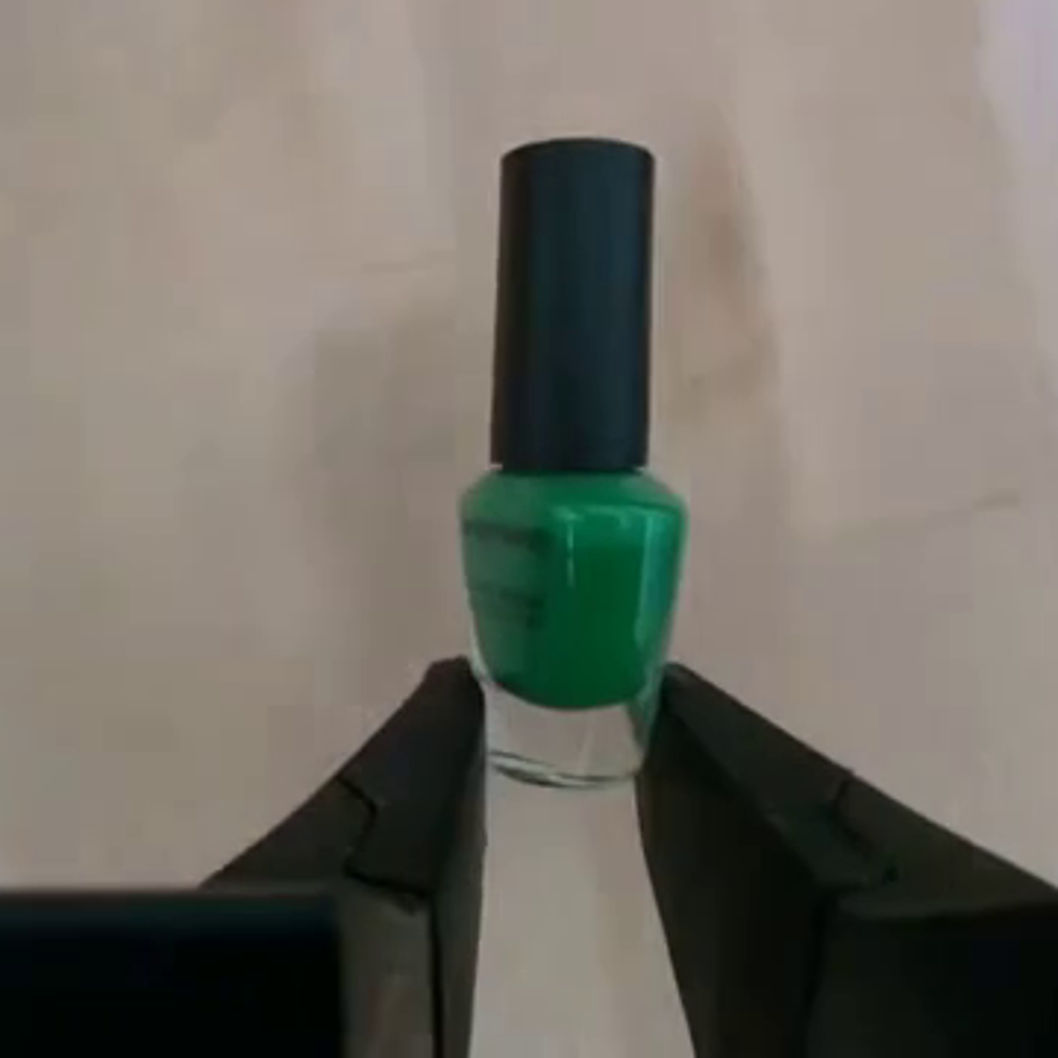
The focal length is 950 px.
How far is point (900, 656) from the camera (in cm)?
15.3
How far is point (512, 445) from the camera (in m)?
0.085
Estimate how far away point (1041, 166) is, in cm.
15.6
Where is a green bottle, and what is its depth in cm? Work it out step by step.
Pixel: (568, 515)
Opposite edges: (573, 139), (573, 786)
Apparent span = 786 − 139 = 647 px
True span ≈ 5.8 cm
Depth = focal length × true span ÷ apparent span = 950 × 5.8 ÷ 647 = 8.5 cm
